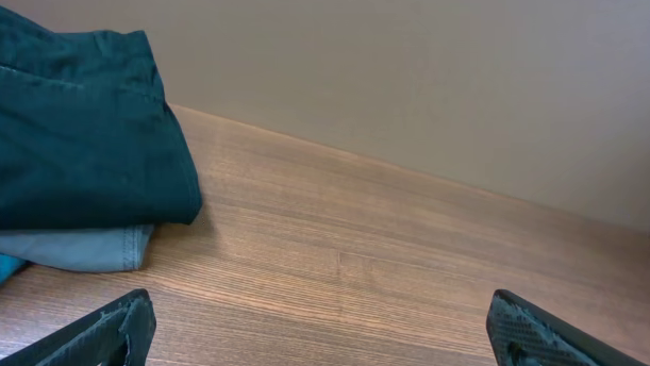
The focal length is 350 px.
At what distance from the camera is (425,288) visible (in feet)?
1.24

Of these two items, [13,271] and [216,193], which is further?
[216,193]

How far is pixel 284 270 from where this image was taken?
0.34 m

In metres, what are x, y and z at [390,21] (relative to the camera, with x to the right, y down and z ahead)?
(0.099, -0.242, 0.519)

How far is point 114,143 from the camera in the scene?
0.28 meters

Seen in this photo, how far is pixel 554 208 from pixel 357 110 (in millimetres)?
465

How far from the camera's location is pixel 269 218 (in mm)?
401

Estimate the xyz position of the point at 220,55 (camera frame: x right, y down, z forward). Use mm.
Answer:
(-164, -200, 542)

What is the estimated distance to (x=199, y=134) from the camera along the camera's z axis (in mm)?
519

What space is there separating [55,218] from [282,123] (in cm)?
40.5

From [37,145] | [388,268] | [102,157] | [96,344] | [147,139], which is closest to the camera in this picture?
[96,344]

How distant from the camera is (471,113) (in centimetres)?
59.6

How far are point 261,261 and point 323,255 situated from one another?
70 mm

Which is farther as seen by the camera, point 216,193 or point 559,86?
point 559,86

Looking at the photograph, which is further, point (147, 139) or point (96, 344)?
point (147, 139)

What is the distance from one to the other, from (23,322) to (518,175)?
728 mm

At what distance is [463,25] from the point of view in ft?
1.71

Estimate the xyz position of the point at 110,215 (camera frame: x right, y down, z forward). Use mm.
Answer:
(-163, 25, 260)

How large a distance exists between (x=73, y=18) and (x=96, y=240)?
43.2 cm

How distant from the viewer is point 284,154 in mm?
548

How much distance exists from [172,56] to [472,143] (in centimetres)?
53.1

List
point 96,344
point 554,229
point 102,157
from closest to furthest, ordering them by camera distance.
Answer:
point 96,344 < point 102,157 < point 554,229

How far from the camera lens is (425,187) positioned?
599 millimetres
